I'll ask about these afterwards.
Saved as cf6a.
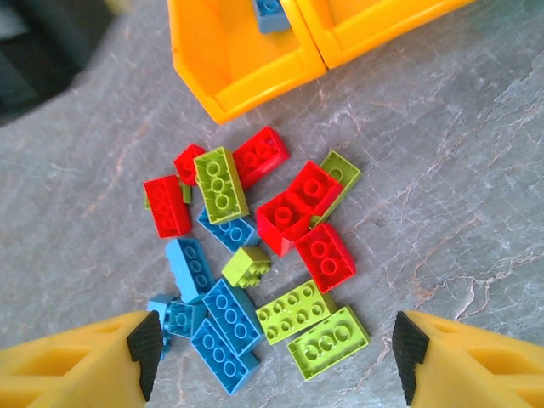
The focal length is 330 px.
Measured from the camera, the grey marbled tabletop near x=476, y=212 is 236 millimeters away.
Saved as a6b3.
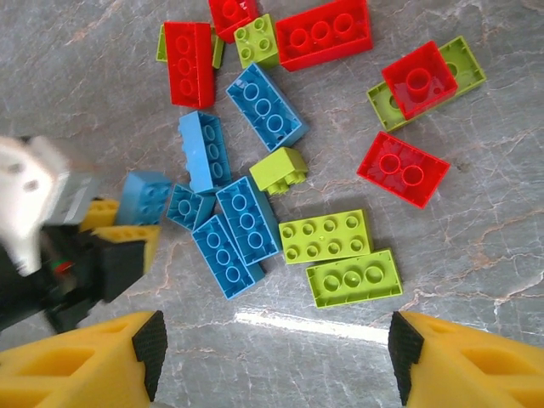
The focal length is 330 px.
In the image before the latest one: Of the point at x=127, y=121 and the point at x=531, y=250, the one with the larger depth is the point at x=127, y=121.
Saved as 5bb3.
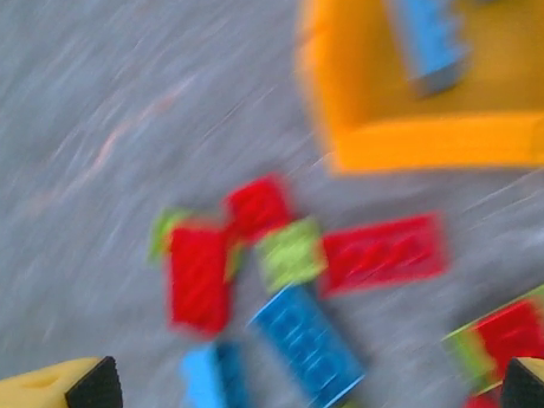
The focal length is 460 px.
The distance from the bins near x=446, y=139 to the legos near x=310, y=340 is 128 millimeters.
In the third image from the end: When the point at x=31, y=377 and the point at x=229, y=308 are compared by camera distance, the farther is the point at x=229, y=308.
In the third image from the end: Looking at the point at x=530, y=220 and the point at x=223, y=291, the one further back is the point at x=223, y=291.
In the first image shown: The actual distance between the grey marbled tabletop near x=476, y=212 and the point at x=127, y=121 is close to 424 millimeters.
